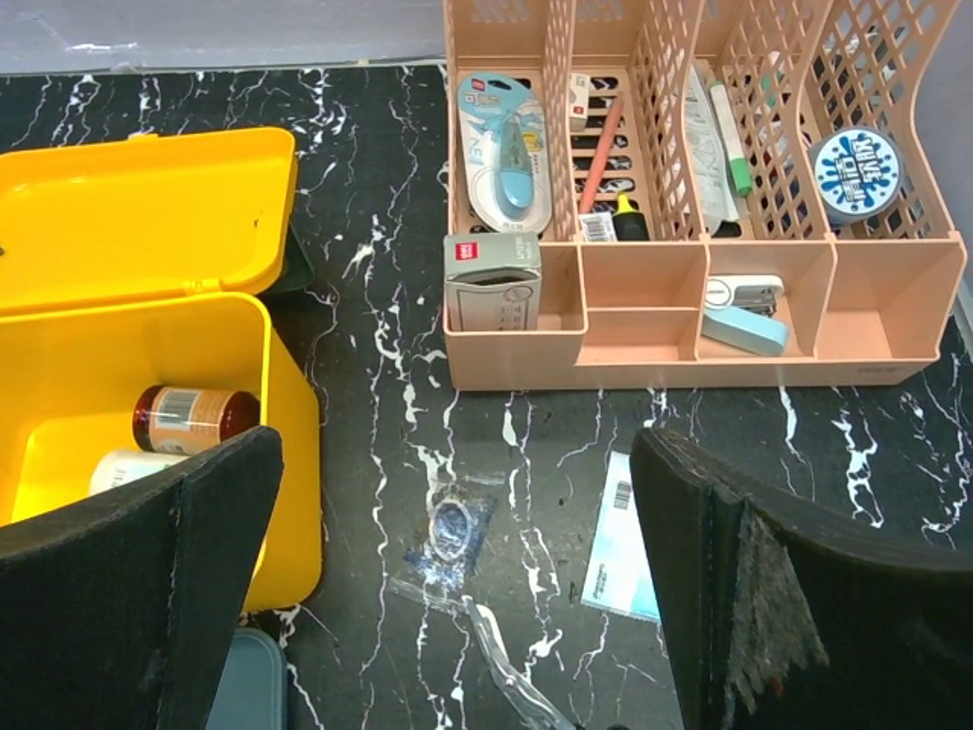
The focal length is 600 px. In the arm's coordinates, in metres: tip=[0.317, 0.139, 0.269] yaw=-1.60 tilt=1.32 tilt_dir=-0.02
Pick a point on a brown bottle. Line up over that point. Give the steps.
Brown bottle: at (174, 418)
Spot straight below the gripper: (487, 567)
Offset right in the picture ≈ -0.193 m
Offset up in the picture ≈ 0.084 m
Picture right, in the arm's axes = (cos(yaw), sin(yaw)) = (cos(-1.60), sin(-1.60)) = (-0.029, -1.000)
Picture up, in the arm's axes = (-sin(yaw), cos(yaw)) = (1.000, -0.029)
Move = offset right × picture right + offset up × picture up = -0.193 × (-0.029, -1.000) + 0.084 × (1.000, -0.029) = (0.090, 0.191) m
Goal = tip + move = (0.317, 0.139) + (0.090, 0.191) = (0.407, 0.330) m
Length of the move = √(0.090² + 0.191²) = 0.211 m
Lined up to begin with (within 0.02 m)? 0.211 ≥ 0.02, so no
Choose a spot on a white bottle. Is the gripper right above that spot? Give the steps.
White bottle: at (119, 467)
Spot straight below the gripper: (487, 567)
Offset right in the picture ≈ -0.218 m
Offset up in the picture ≈ 0.054 m
Picture right, in the arm's axes = (cos(yaw), sin(yaw)) = (cos(-1.60), sin(-1.60)) = (-0.029, -1.000)
Picture up, in the arm's axes = (-sin(yaw), cos(yaw)) = (1.000, -0.029)
Move = offset right × picture right + offset up × picture up = -0.218 × (-0.029, -1.000) + 0.054 × (1.000, -0.029) = (0.060, 0.216) m
Goal = tip + move = (0.317, 0.139) + (0.060, 0.216) = (0.377, 0.355) m
Length of the move = √(0.060² + 0.216²) = 0.224 m
Lined up (within 0.02 m)? 0.224 ≥ 0.02, so no
